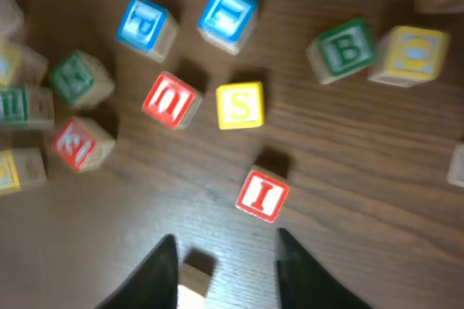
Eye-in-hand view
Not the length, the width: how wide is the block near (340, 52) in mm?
Approximately 42 mm.
